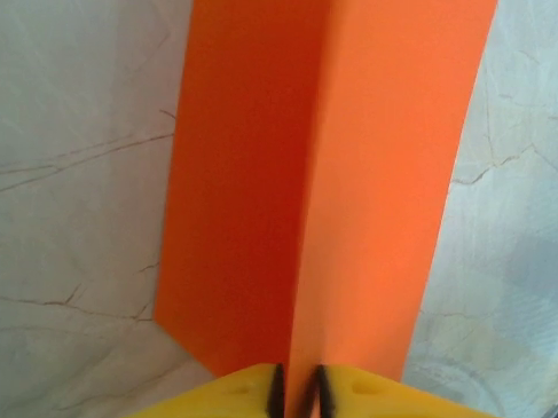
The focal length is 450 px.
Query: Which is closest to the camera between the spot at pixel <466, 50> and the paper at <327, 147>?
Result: paper at <327, 147>
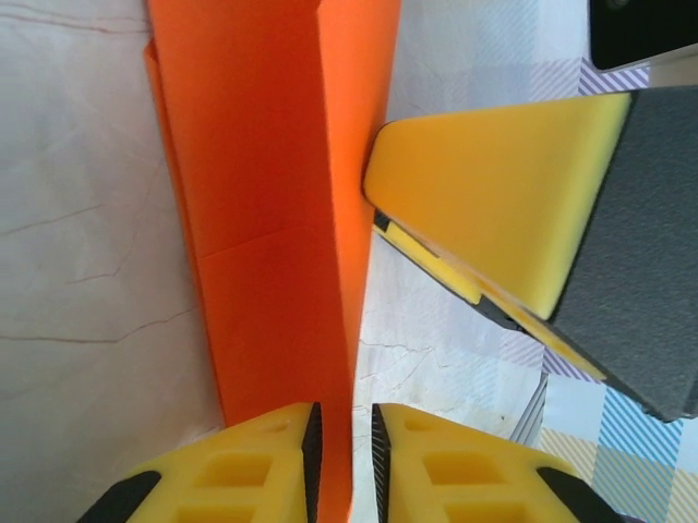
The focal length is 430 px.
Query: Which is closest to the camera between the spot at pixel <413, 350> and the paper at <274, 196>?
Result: paper at <274, 196>
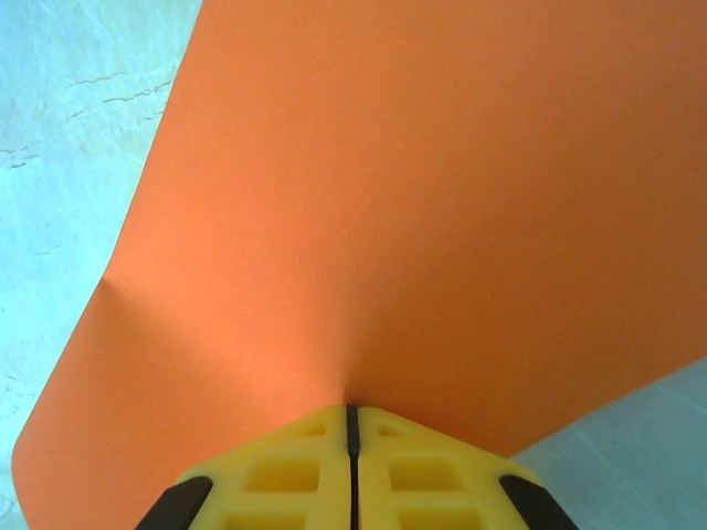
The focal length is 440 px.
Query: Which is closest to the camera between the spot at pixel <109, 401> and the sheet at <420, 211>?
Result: sheet at <420, 211>
